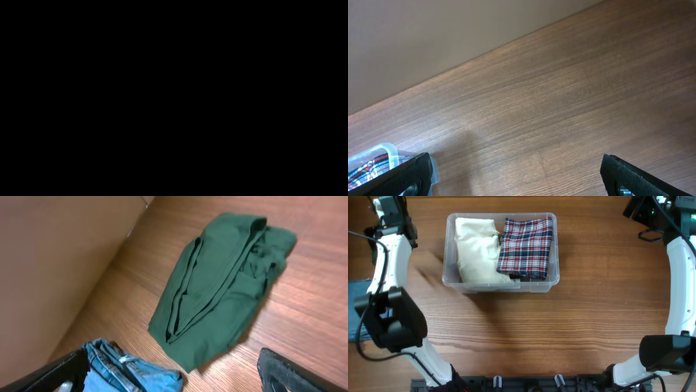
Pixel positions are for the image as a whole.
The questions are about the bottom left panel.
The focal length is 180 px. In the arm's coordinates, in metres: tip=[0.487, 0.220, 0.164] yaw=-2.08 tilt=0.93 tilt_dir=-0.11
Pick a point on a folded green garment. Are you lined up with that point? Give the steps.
Folded green garment: pixel (217, 288)
Spot straight below the gripper: (231, 361)
Error right in the picture ≈ 0.000 m
Error up in the picture ≈ 0.087 m
Picture right, in the arm's axes = (cos(yaw), sin(yaw)) = (cos(-2.08), sin(-2.08)) = (-0.487, -0.873)
Picture up, in the arm's axes = (-sin(yaw), cos(yaw)) = (0.873, -0.487)
Move = error right × picture right + error up × picture up = 0.000 × (-0.487, -0.873) + 0.087 × (0.873, -0.487) = (0.076, -0.042) m
New position = tip + move = (0.487, 0.220) + (0.076, -0.042) = (0.563, 0.178) m
Length of the move = √(0.076² + (-0.042)²) = 0.087 m
Lined up (within 0.02 m)? 0.087 ≥ 0.02, so no
